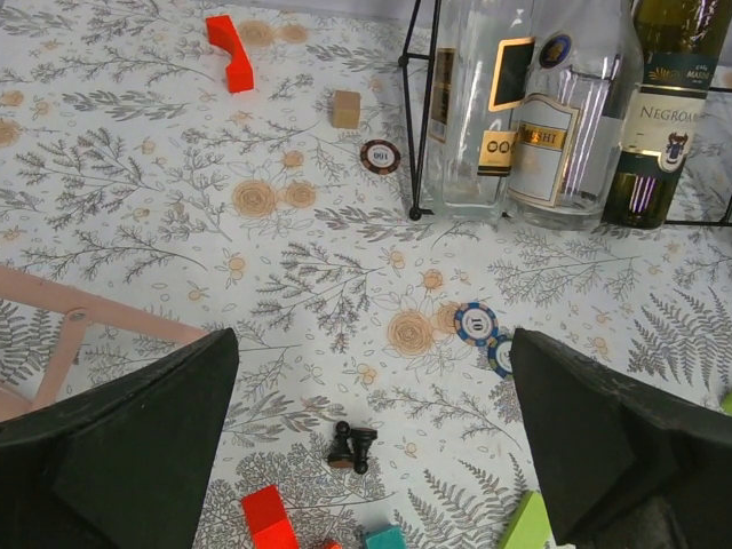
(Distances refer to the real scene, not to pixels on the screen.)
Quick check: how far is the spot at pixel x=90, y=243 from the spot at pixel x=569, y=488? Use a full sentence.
A string stretched from the spot at pixel x=90, y=243 to the spot at pixel x=569, y=488 would measure 0.408m.
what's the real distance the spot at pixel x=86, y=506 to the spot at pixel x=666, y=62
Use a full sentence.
The straight-line distance between the spot at pixel x=86, y=506 and the spot at pixel x=666, y=62 is 0.479m.
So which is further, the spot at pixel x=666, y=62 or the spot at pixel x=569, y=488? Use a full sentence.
Of the spot at pixel x=666, y=62 and the spot at pixel x=569, y=488, the more remote from the camera is the spot at pixel x=666, y=62.
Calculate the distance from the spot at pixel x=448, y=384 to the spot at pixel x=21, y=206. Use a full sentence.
The direct distance between the spot at pixel x=448, y=384 and the spot at pixel x=21, y=206 works out to 0.380m.
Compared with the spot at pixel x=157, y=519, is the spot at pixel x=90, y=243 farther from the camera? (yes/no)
yes
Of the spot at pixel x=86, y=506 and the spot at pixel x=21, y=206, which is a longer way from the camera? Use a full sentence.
Of the spot at pixel x=86, y=506 and the spot at pixel x=21, y=206, the camera is farther from the spot at pixel x=21, y=206.
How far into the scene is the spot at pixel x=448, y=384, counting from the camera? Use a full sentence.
The spot at pixel x=448, y=384 appears at a camera distance of 0.405m.
